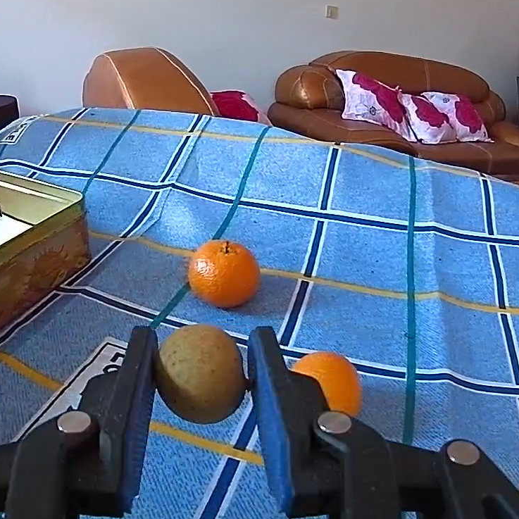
**Question:** Which sits in front relative to the camera, the orange at (x=222, y=275) or the small tan fruit at (x=199, y=377)?
**Answer:** The small tan fruit

**Question:** How wide is the orange at (x=222, y=275), so I know how far to open the claw?
**Answer:** About 0.046 m

